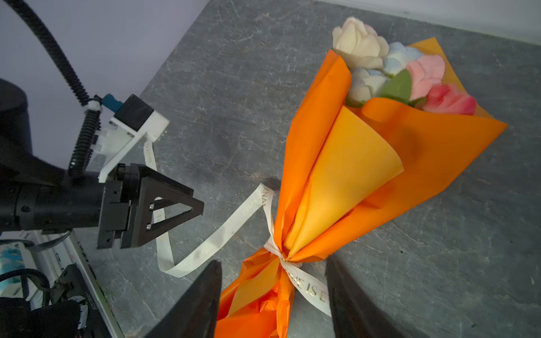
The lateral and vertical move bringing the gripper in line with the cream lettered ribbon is 4.6 cm to the right and 12.5 cm down.
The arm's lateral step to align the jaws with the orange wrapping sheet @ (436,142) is 18.6 cm to the right.
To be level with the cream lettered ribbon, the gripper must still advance 6.7 cm.
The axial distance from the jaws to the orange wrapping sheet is 13.7 cm.
